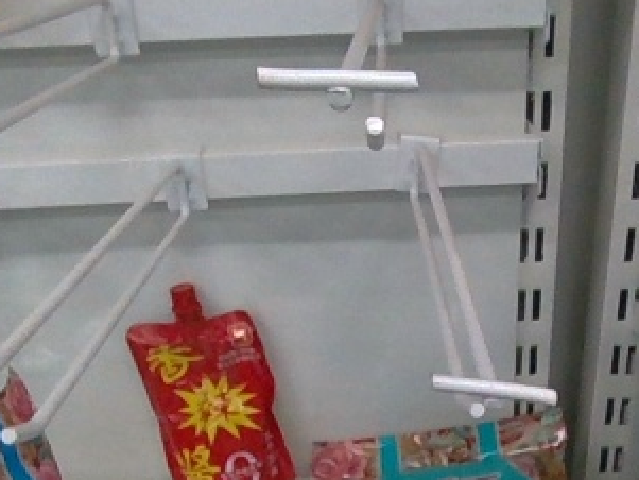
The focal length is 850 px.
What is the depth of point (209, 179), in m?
0.530
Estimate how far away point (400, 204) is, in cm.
58.1
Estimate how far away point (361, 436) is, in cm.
67.5
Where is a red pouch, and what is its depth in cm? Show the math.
Location: (206, 421)
Opposite edges: (155, 414), (272, 375)
Size in pixels = √((272 - 155)² + (414 - 375)²) = 123 px
Physical size ≈ 9.2 cm
Distance = focal length · physical size / size in pixels = 850 · 9.2 / 123 = 63.6 cm
